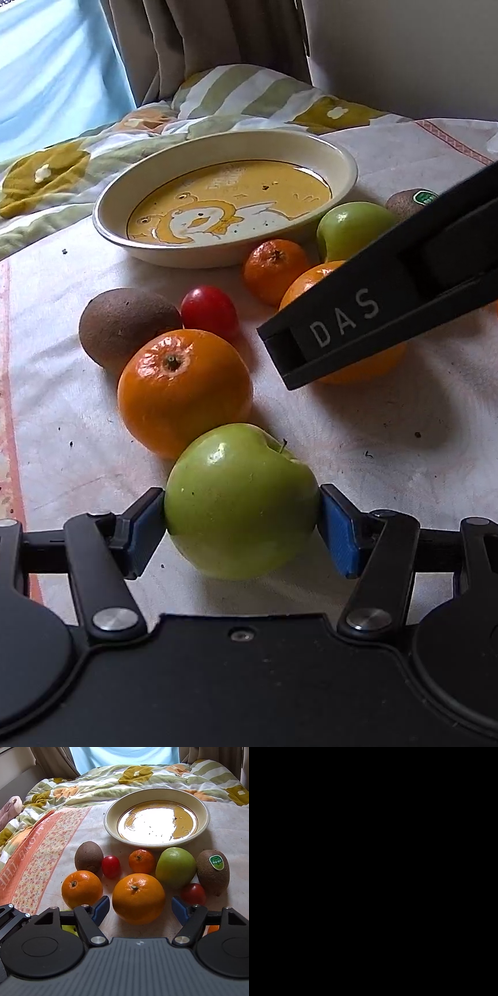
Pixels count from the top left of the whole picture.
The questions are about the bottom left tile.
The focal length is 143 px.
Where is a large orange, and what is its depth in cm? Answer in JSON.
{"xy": [138, 895], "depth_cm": 14.6}
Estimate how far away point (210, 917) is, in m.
0.084
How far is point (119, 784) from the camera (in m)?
0.864
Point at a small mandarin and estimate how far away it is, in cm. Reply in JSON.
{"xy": [142, 861], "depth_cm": 19.4}
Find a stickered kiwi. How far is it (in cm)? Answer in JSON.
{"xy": [213, 871], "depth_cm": 15.4}
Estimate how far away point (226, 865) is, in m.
0.156
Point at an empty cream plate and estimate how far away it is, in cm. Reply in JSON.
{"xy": [156, 796], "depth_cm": 31.9}
